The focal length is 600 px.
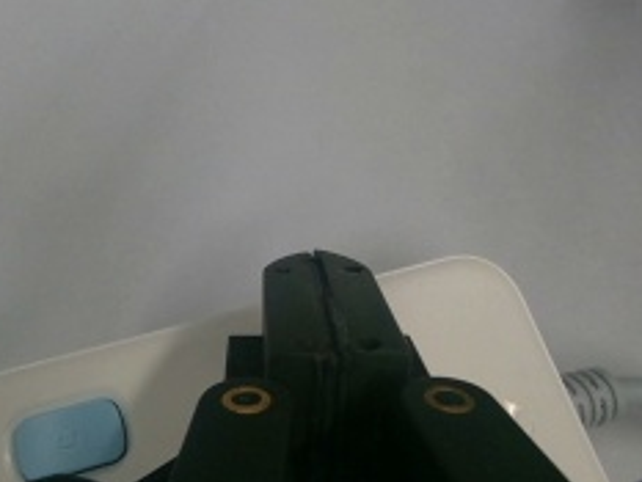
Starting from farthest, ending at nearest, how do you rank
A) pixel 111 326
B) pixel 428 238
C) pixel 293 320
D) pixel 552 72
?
1. pixel 552 72
2. pixel 428 238
3. pixel 111 326
4. pixel 293 320

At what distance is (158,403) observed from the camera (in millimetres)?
105

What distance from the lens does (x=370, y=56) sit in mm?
185

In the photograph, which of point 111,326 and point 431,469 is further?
point 111,326

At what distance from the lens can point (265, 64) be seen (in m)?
0.176

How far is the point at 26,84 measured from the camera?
158mm

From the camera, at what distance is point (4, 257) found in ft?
0.453

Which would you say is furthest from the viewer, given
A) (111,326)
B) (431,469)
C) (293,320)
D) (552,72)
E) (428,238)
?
(552,72)

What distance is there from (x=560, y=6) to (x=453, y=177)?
81 millimetres

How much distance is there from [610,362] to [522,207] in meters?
0.046

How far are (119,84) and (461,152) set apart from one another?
99 mm

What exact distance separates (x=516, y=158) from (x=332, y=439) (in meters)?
0.126

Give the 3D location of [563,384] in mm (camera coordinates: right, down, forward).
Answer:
(51, 31, 132)

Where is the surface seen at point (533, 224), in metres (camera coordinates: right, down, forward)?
(0.058, -0.004, 0.172)

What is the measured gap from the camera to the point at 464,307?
124mm

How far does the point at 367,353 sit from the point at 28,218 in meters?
0.105

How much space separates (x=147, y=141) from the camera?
0.159m

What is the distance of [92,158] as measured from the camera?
15.3 cm

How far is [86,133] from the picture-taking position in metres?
0.156

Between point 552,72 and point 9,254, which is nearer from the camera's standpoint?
point 9,254

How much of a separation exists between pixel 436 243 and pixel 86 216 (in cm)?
9.2

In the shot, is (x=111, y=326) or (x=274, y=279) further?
(x=111, y=326)

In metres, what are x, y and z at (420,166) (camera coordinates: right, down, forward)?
(0.027, -0.021, 0.172)
